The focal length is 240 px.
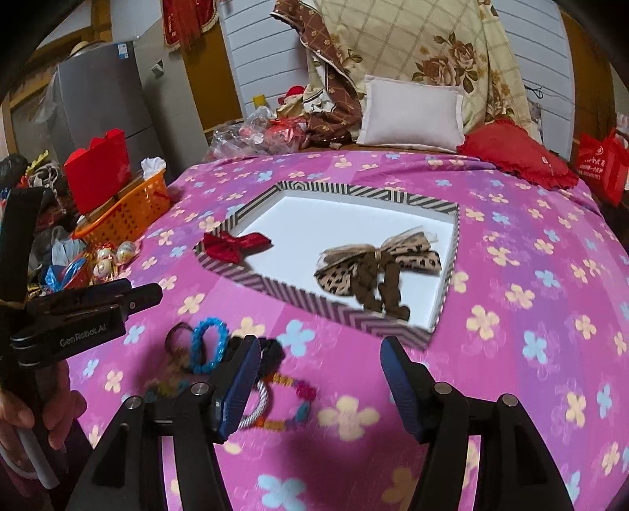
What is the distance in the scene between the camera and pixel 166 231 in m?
0.470

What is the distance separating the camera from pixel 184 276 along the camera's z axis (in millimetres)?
342

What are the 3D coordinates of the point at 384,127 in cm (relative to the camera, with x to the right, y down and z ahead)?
(25.0, -55.8, 74.1)

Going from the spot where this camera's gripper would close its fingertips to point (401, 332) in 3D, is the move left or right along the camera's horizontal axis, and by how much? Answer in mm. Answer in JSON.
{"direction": "right", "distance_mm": 70}

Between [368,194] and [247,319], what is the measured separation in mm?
265

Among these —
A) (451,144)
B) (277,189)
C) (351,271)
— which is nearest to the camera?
(351,271)

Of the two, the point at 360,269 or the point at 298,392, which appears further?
the point at 360,269

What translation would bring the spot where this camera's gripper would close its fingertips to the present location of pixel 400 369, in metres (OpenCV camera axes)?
(0.032, -0.001, -0.041)

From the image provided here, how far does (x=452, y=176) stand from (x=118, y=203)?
783 mm

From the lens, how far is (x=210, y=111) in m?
1.099

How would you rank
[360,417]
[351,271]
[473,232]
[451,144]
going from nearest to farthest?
1. [360,417]
2. [351,271]
3. [473,232]
4. [451,144]

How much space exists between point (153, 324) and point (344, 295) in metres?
0.260

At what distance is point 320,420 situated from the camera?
6.76 inches

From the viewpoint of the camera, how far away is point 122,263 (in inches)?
15.67

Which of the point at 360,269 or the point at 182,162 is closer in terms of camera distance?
the point at 360,269

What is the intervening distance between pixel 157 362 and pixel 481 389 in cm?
34.0

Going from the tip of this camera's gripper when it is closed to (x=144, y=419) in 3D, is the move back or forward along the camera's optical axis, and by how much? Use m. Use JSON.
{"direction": "back", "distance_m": 0.074}

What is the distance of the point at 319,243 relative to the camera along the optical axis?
0.336 metres

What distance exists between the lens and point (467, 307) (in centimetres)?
21.9

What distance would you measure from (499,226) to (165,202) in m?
0.786

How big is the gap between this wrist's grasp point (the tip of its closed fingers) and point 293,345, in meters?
0.105

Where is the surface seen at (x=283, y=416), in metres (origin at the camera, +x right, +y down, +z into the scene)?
(-0.028, 0.114, 0.178)

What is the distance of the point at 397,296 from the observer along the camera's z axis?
0.737 feet

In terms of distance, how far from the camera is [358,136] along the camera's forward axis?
0.809 m

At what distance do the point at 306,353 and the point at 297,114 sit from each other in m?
1.050

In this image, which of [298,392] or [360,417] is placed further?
[298,392]

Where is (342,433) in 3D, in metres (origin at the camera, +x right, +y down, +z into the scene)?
(0.020, 0.120, 0.160)
